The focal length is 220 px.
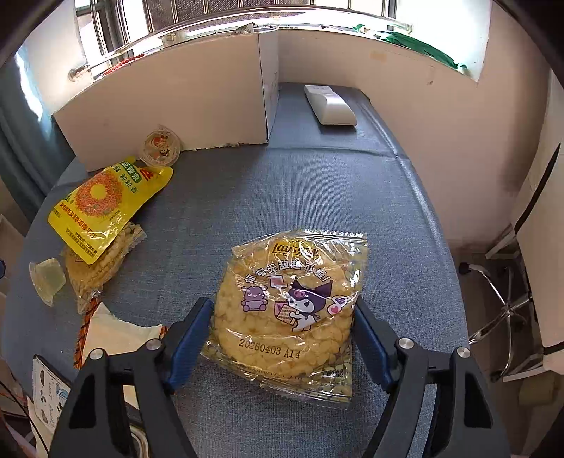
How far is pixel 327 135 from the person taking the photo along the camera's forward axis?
218 mm

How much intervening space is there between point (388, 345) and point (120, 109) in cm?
29.1

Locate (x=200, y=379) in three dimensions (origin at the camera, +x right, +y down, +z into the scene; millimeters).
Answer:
(-44, 77, 101)

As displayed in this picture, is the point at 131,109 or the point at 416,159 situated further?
the point at 416,159

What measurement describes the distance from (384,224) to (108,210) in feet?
0.725

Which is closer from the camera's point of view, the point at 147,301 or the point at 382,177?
the point at 147,301

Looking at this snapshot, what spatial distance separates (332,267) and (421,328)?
0.076m

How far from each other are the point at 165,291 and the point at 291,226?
0.323ft

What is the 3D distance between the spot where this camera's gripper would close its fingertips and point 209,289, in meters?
0.045

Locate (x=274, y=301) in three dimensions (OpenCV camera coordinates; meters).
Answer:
(-0.002, 0.029, 0.105)

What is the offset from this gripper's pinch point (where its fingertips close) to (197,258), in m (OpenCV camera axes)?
(-0.056, -0.026, 0.013)

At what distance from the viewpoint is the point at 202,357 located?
0.108m

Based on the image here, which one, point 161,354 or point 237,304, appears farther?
point 237,304

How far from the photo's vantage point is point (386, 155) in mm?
199

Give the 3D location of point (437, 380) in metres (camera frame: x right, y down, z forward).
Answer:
(0.061, 0.053, 0.054)

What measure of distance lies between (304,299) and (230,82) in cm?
18.2

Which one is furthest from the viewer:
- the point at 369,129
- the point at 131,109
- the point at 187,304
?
the point at 369,129

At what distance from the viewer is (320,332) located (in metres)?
0.097

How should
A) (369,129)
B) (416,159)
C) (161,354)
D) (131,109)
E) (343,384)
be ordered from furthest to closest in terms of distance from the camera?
(416,159), (369,129), (131,109), (343,384), (161,354)

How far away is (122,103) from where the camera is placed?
5.75 inches

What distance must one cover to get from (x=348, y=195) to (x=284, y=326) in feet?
0.385

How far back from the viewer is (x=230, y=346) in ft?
0.319

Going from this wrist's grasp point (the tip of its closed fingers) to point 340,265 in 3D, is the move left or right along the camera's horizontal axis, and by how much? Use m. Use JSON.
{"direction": "right", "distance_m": 0.033}

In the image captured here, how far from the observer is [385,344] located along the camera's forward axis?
0.234 feet

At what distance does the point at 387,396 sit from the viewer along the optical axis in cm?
9.0

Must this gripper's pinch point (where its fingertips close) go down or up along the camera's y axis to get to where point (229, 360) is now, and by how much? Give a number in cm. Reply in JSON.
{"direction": "down", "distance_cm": 2.3}

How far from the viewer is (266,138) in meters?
0.204
